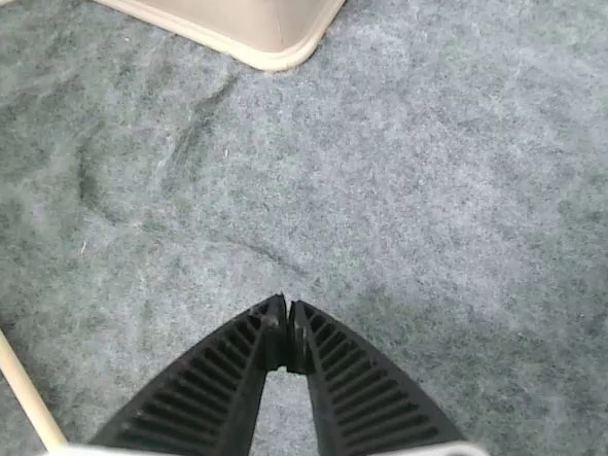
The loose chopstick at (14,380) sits 0.157 metres from the camera.
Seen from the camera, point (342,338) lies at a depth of 0.111 metres.
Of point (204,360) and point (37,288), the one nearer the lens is point (204,360).
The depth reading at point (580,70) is 0.183 metres.
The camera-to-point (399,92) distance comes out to 0.187 metres.
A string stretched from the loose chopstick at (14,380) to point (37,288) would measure 0.032 metres.
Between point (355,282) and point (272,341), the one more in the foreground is point (272,341).
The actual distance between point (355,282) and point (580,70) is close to 0.125 metres.
